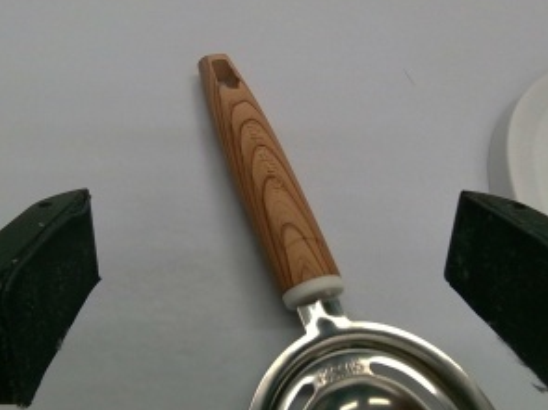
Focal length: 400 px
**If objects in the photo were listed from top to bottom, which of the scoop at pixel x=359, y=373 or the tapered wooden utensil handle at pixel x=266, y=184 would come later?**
the scoop

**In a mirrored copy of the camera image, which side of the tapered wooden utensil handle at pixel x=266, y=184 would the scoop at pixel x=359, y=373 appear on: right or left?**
left

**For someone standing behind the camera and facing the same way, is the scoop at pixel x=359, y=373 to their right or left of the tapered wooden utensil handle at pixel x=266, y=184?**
right

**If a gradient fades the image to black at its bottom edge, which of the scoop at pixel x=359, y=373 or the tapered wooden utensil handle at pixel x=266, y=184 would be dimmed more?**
the scoop

